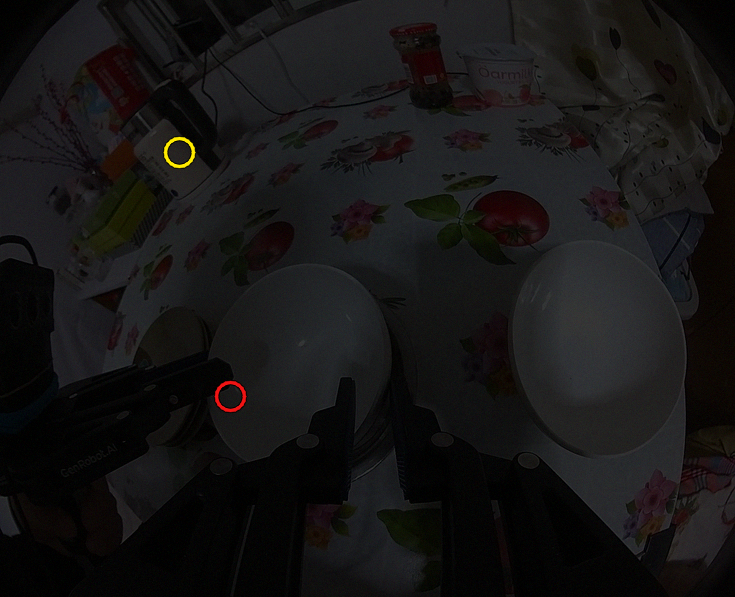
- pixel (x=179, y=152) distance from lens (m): 0.377
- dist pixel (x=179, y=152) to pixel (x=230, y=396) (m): 0.492
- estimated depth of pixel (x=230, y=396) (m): 0.152
